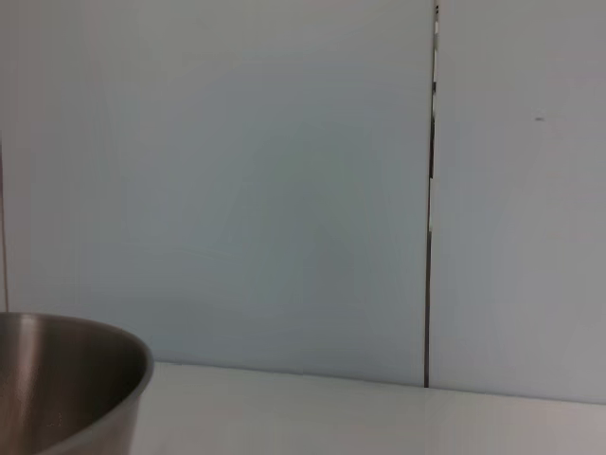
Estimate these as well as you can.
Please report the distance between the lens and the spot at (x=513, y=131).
16.8 in
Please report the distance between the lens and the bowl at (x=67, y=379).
11.5 in
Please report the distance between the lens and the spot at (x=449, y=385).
18.6 in
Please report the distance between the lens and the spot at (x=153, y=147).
19.7 in
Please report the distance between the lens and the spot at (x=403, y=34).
17.1 in
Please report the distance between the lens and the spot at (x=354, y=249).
18.5 in
